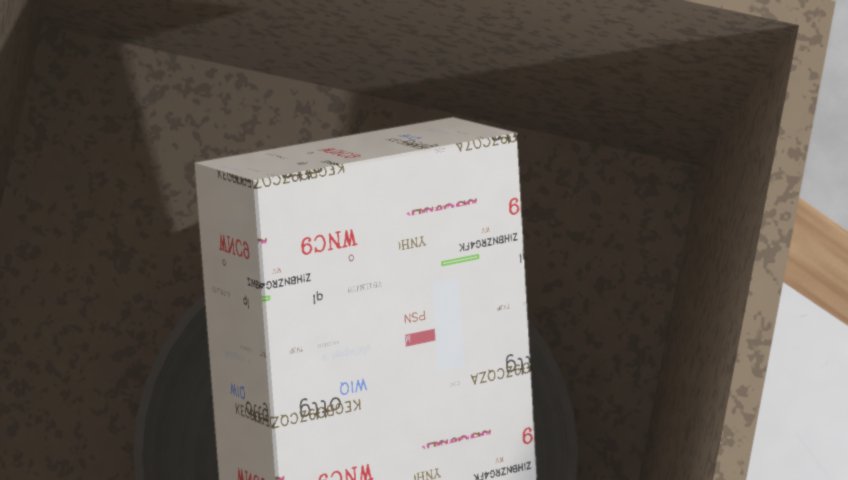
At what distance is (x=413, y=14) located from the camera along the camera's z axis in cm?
121.8

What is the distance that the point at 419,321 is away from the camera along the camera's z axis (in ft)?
3.664

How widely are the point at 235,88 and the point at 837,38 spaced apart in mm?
940

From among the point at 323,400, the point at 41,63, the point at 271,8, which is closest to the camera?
the point at 323,400

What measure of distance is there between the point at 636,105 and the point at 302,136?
0.433ft

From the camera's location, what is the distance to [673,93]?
4.106 ft

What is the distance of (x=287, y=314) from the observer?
109.3cm

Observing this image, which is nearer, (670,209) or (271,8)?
(271,8)

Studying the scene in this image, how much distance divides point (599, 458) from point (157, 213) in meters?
0.179

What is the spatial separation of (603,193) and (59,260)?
0.195 meters

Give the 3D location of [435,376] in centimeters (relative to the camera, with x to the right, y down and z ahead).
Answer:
(0.3, 4.1, 112.3)

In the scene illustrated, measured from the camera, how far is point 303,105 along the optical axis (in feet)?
4.407

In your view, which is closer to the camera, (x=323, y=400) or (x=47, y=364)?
(x=323, y=400)

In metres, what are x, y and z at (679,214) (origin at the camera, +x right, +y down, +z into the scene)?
(0.092, -0.009, 1.345)

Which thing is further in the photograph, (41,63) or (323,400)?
(41,63)

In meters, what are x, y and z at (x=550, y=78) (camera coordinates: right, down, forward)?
(0.043, -0.054, 1.266)

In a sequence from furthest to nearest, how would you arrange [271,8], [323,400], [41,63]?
[41,63] → [271,8] → [323,400]

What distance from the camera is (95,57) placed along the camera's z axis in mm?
1341

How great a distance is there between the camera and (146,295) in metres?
1.327

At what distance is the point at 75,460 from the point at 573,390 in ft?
0.582

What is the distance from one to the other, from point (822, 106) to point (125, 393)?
3.182 ft

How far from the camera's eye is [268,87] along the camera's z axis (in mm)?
1343

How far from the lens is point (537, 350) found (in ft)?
4.236
